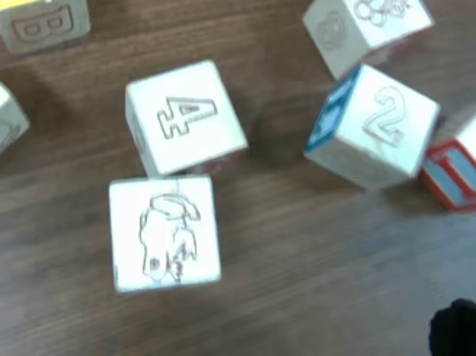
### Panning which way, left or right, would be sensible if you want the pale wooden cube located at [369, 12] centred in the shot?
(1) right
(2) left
1

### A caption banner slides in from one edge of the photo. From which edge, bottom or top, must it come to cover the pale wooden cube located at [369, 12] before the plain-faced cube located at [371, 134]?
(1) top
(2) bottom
1

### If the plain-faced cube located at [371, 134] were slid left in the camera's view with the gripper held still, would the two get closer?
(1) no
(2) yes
2

